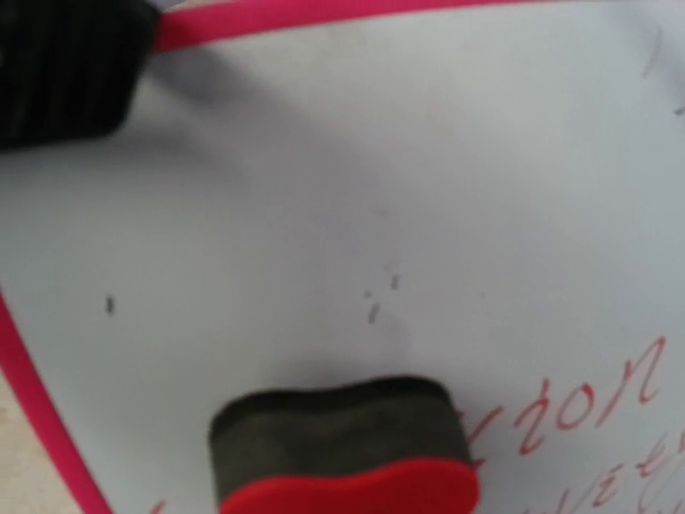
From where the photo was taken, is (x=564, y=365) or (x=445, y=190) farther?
(x=564, y=365)

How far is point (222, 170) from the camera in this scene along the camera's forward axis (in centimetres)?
9.1

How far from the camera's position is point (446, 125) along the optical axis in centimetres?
10.2

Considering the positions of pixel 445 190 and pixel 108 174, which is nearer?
pixel 108 174

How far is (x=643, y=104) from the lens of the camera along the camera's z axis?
0.117 metres

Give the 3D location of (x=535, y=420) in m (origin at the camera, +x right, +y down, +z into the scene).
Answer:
(0.059, 0.048, 0.153)

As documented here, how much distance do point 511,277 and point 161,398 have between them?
0.269ft

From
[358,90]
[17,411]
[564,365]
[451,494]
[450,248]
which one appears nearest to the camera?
[451,494]

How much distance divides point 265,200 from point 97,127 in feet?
0.127

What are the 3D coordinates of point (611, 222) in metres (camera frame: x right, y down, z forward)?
(0.070, -0.009, 0.129)

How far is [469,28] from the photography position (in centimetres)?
9.5

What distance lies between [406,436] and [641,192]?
9.8 centimetres

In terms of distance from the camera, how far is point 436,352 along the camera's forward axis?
12.7 cm

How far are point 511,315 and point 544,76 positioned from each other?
0.057 meters

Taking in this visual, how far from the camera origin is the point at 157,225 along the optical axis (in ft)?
0.297

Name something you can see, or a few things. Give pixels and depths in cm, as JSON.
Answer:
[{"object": "red eraser", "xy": [343, 450], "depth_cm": 7.0}]

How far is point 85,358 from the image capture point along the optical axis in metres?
0.096

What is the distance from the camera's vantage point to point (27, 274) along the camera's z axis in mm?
86
